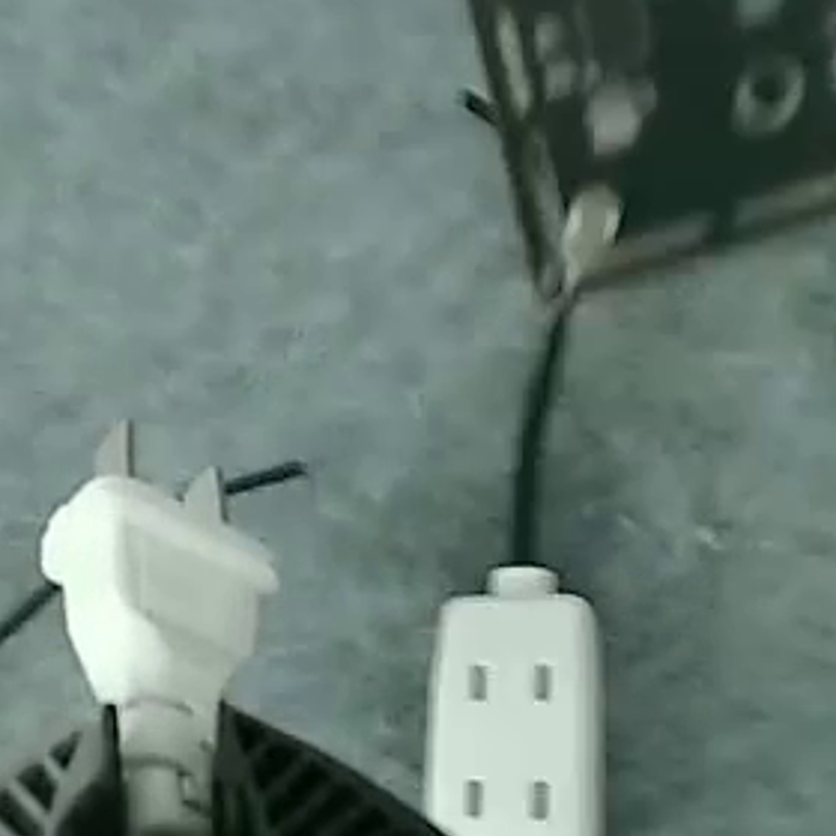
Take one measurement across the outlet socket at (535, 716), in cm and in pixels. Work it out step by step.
True span ≈ 3.2 cm
Edge pixels: (428, 716), (601, 716)
Apparent span = 601 - 428 = 173 px
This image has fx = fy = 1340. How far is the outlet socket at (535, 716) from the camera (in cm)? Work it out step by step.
Distance = focal length × true span / apparent span = 1340 × 3.2 / 173 = 24.8 cm
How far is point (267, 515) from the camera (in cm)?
30.4
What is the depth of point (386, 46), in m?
0.340
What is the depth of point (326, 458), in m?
0.304
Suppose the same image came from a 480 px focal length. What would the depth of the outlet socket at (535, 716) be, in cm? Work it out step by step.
Distance = focal length × true span / apparent span = 480 × 3.2 / 173 = 8.9 cm
